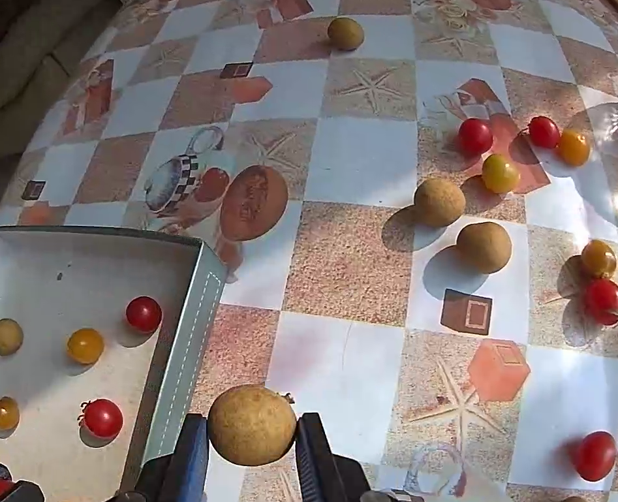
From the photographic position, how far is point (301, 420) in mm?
109

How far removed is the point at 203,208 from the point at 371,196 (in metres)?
0.10

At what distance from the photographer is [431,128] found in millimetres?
236

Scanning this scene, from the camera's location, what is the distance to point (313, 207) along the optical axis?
0.744ft

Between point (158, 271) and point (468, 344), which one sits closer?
point (468, 344)

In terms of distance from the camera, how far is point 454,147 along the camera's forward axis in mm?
226

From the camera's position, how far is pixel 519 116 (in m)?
0.23

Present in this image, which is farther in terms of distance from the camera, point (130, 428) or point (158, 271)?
point (158, 271)

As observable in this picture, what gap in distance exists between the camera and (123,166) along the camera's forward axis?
0.28m

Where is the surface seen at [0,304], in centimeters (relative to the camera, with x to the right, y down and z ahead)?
(-24.4, 3.2, 25.0)

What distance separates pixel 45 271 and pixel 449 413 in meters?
0.28

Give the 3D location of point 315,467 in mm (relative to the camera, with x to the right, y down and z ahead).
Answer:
(3, 50, 84)

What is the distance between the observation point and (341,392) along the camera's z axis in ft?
0.59

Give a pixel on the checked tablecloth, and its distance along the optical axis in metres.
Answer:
(325, 350), 0.191 metres

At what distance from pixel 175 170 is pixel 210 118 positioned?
0.162ft

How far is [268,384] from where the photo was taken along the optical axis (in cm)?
18.8

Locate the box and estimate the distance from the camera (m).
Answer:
(188, 329), 0.180 m

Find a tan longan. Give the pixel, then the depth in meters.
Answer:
(252, 425), 0.100 meters

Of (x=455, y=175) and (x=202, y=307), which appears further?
(x=455, y=175)

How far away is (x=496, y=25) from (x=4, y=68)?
41.43 inches
